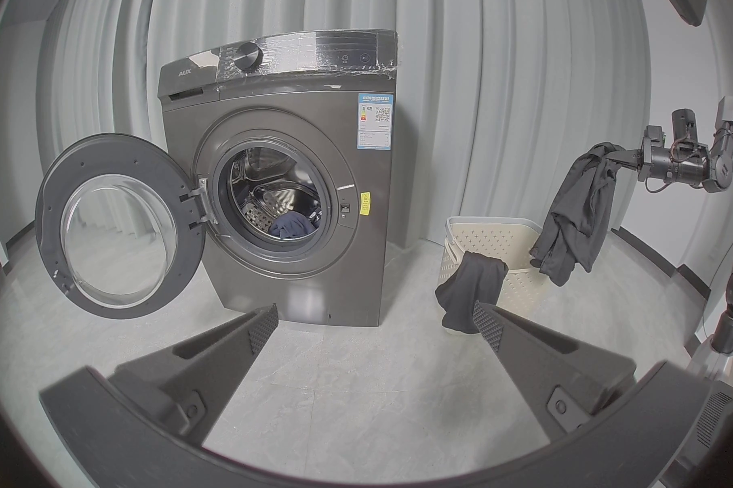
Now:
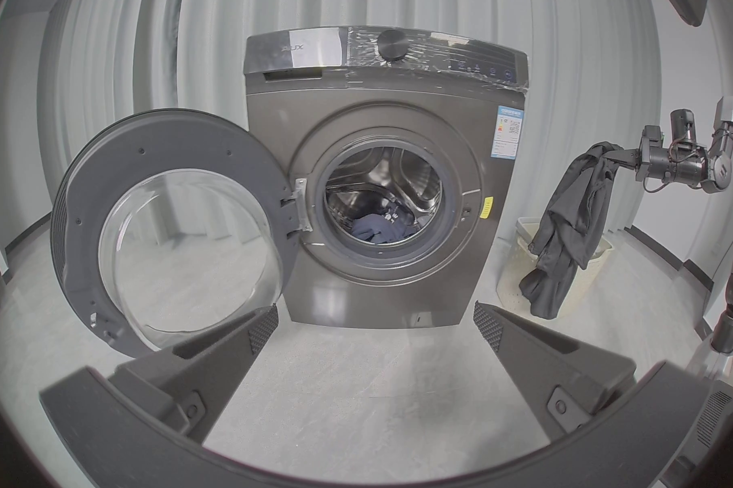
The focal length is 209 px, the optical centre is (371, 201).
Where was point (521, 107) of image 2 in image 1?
[389, 92]
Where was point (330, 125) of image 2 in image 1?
[215, 132]
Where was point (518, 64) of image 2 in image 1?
[380, 45]
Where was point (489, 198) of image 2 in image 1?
[366, 193]
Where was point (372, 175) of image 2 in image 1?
[298, 174]
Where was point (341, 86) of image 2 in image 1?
[216, 99]
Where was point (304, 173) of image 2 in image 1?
[205, 173]
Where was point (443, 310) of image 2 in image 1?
[350, 309]
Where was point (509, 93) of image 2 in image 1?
[371, 79]
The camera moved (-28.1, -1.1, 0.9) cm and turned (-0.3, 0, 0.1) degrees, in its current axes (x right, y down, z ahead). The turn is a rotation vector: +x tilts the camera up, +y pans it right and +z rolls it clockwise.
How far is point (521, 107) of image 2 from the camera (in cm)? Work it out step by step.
In image 1: (389, 92)
Lens distortion: too large to triangulate
Depth ≈ 36.0 cm
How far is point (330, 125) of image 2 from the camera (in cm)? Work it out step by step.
In image 1: (215, 132)
Lens distortion: too large to triangulate
Depth ≈ 39.6 cm
